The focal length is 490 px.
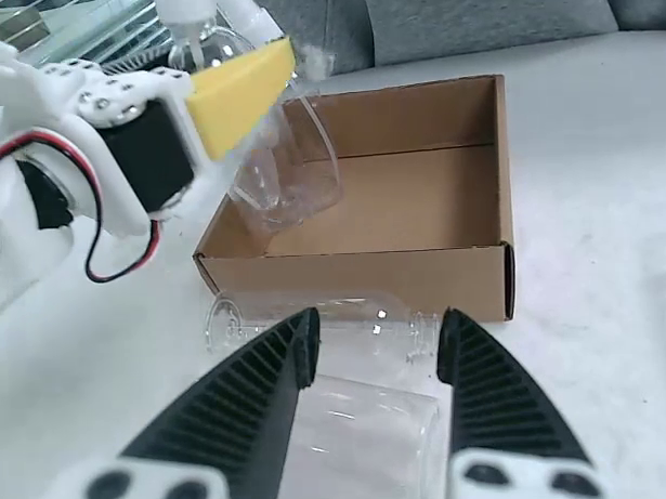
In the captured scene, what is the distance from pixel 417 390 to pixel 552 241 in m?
0.12

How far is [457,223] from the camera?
1.097ft

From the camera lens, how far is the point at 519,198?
317 millimetres

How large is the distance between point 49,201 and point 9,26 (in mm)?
929

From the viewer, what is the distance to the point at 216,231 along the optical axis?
293mm

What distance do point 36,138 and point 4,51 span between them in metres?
0.03

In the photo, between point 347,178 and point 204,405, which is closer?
point 204,405

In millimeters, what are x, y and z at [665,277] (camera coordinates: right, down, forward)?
(170, 14, 246)

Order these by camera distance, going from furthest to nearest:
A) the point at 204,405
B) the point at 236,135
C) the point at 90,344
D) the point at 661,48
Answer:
the point at 661,48
the point at 90,344
the point at 236,135
the point at 204,405

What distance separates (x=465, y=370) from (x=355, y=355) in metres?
0.15

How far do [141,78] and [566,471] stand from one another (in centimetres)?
16.5

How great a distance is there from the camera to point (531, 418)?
0.09 meters

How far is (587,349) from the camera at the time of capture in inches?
8.99

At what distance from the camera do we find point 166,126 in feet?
0.56

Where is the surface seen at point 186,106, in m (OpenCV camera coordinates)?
(-0.051, -0.050, 0.172)

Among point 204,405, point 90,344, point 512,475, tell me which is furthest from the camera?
point 90,344

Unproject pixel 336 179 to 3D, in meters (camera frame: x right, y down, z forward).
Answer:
(0.003, -0.056, 0.387)

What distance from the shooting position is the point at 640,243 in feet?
0.87

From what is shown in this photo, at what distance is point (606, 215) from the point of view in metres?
0.29

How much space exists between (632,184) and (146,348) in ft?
1.06

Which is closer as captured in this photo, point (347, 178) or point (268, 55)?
point (268, 55)

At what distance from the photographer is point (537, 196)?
1.032ft

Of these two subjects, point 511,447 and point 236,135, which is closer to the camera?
point 511,447
